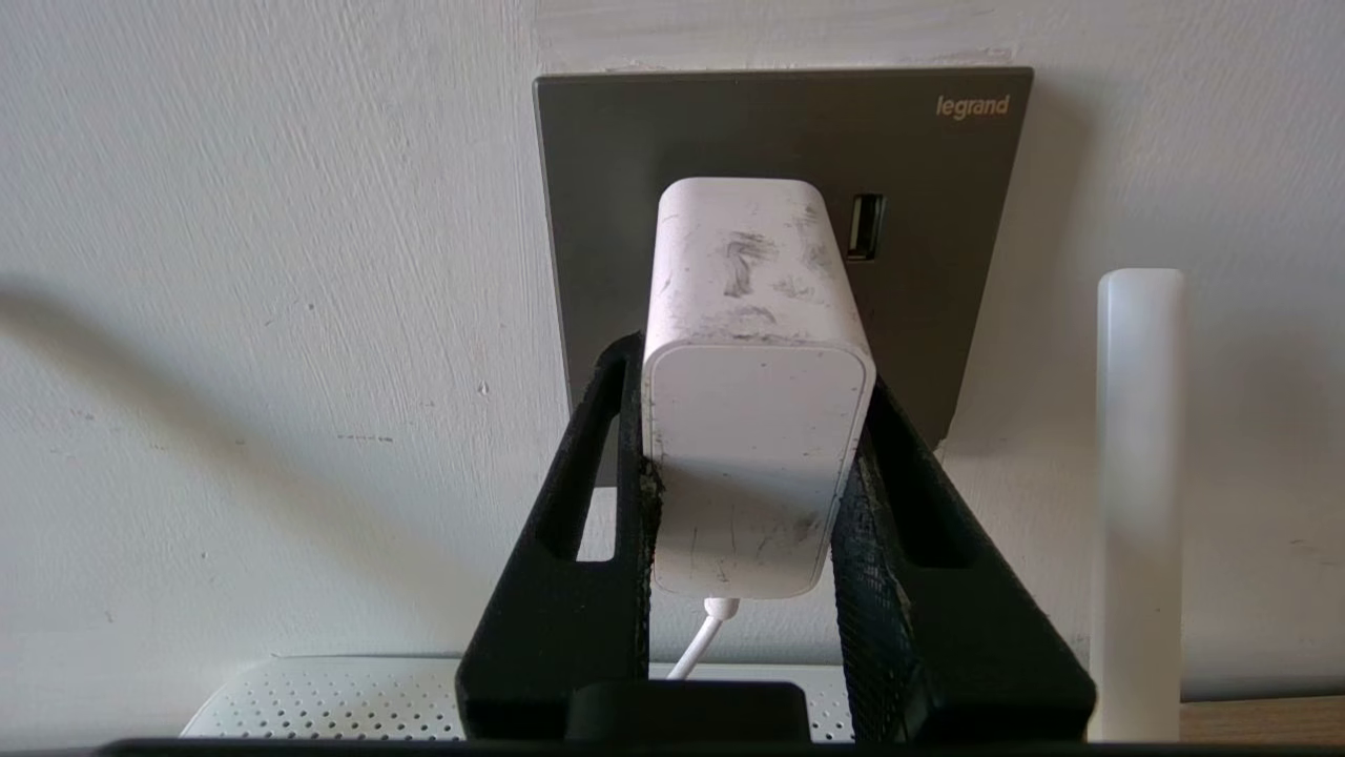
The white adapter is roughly 30 mm across.
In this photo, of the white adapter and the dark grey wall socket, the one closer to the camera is the white adapter.
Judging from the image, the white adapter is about 72 mm long.
